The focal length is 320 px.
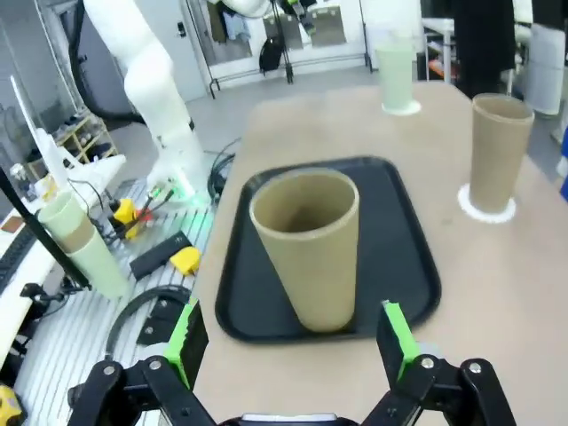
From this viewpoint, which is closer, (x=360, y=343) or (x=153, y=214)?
(x=360, y=343)

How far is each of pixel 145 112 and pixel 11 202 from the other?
0.366 m

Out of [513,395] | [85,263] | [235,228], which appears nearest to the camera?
[513,395]

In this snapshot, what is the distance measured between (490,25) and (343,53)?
227.9 centimetres

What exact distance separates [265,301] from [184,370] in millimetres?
282

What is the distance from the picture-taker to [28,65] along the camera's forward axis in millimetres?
2172

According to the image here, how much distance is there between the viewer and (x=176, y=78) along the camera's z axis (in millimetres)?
3581

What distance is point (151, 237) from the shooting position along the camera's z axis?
76.1 cm

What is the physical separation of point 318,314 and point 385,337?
7.60 inches

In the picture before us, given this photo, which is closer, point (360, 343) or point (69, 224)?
point (360, 343)

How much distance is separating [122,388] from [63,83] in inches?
155.62

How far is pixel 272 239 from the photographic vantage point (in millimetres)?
233

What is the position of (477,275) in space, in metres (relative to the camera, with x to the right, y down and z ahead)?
(0.229, 0.064, 0.337)

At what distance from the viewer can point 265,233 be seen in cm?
23.2

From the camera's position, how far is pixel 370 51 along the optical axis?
337.3 cm

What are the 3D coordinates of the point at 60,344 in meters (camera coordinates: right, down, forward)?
(-0.494, 0.269, 0.550)

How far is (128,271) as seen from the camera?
0.687 m

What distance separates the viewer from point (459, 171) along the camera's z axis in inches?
19.27

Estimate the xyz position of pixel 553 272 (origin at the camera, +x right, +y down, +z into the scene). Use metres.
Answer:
(0.338, 0.063, 0.305)

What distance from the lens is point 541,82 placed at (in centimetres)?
199.7

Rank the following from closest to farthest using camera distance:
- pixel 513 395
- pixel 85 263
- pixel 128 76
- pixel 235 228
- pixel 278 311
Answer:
pixel 513 395, pixel 278 311, pixel 235 228, pixel 85 263, pixel 128 76

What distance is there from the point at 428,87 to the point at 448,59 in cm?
212.1

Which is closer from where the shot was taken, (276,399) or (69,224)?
(276,399)
